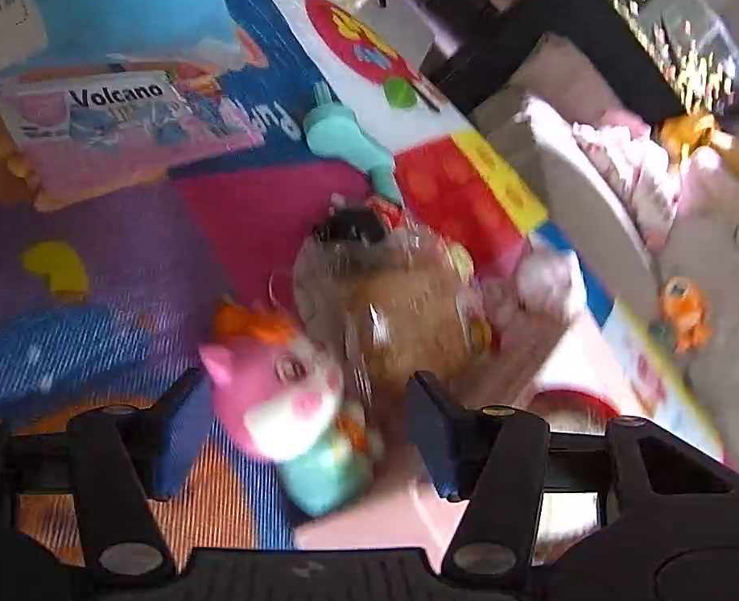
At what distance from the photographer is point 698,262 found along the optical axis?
5.366 feet

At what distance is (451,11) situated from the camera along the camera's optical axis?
3687 mm

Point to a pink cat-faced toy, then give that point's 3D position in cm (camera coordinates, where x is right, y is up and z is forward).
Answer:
(291, 412), at (-2.2, -3.2, 16.7)

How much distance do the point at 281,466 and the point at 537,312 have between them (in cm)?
19.6

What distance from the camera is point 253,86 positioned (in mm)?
311

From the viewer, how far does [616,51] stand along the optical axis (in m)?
2.048

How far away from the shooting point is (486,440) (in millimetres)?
99

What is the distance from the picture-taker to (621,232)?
4.885 feet

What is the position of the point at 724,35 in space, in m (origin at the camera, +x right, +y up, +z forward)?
(1.574, 1.082, 2.089)

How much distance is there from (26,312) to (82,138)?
0.058 metres

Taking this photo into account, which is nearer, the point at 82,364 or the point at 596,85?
the point at 82,364

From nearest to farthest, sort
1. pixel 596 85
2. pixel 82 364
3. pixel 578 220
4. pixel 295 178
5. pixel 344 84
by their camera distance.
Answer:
pixel 82 364, pixel 295 178, pixel 344 84, pixel 578 220, pixel 596 85

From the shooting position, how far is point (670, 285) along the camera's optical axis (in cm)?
145.1

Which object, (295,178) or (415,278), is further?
(295,178)

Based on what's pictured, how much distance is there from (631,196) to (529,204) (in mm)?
1503

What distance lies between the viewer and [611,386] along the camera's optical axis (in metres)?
0.303

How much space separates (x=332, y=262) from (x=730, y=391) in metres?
1.336

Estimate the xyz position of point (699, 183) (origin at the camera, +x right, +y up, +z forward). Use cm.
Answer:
(114.5, 36.9, 182.1)

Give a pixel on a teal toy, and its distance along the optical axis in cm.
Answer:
[347, 140], 32.9 cm
